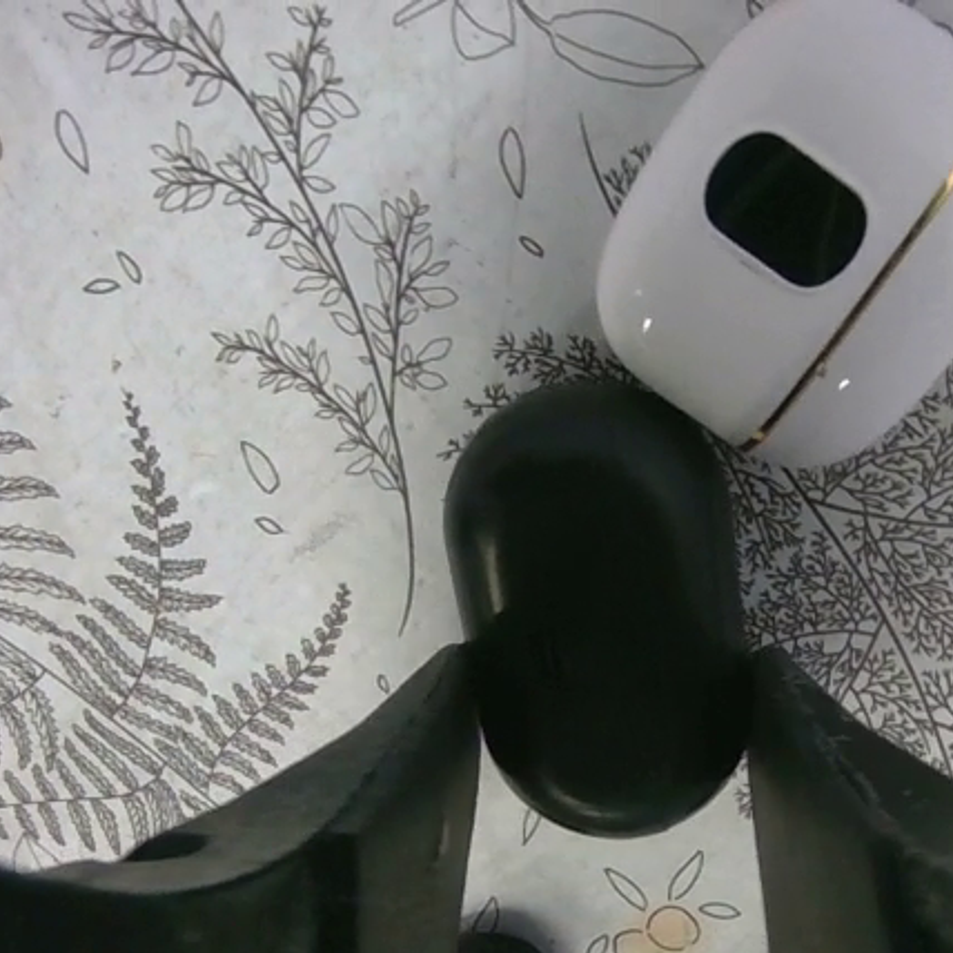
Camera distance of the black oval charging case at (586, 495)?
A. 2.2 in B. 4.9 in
B.

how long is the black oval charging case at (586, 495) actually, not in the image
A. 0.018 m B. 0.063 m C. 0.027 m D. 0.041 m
B.

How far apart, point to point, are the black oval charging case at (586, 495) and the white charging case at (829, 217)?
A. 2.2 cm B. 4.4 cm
B.

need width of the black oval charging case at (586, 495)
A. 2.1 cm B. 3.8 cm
B.

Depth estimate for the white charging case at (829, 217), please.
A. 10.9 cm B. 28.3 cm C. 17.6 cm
A.

